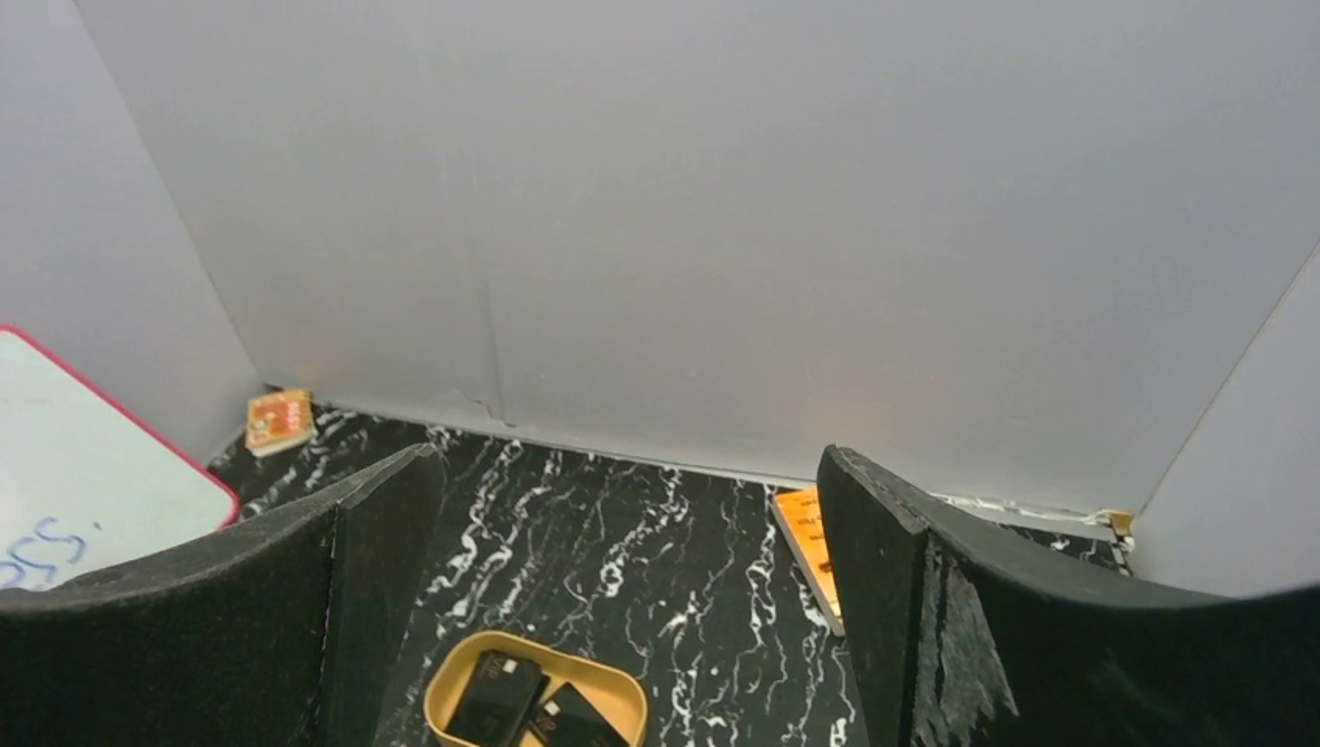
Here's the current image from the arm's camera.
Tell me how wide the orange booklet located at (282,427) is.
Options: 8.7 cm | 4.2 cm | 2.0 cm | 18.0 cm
8.7 cm
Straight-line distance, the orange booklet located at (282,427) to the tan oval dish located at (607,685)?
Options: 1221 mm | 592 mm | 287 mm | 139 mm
592 mm
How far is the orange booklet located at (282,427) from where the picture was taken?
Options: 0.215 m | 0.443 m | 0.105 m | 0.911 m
0.911 m
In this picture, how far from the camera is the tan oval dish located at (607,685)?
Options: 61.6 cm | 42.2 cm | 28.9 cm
61.6 cm
